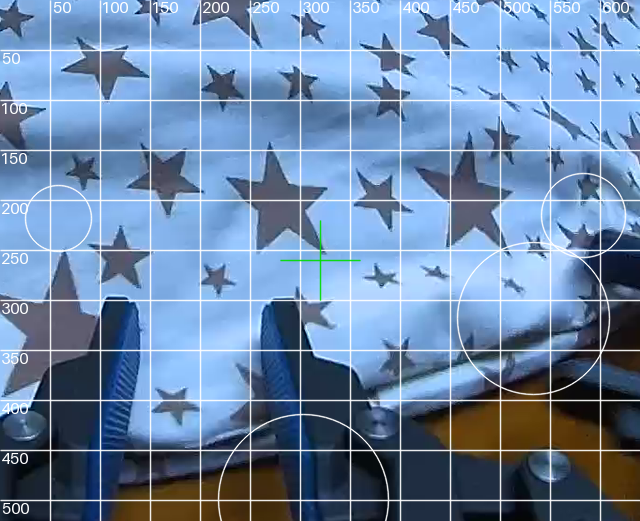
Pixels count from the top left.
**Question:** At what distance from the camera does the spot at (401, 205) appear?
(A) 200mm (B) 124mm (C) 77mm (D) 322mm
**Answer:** (A) 200mm

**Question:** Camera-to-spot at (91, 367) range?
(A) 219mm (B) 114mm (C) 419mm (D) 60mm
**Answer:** (B) 114mm

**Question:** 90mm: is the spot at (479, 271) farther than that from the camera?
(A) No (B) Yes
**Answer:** (B) Yes

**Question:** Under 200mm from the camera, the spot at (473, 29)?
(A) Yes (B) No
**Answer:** (B) No

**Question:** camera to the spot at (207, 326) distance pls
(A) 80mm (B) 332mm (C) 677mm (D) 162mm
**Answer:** (D) 162mm

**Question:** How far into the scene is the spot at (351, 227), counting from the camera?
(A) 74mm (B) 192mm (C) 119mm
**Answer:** (B) 192mm

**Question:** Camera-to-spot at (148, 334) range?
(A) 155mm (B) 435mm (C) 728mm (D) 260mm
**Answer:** (A) 155mm

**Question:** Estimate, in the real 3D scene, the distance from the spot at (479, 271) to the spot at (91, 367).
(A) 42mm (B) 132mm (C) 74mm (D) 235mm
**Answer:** (B) 132mm

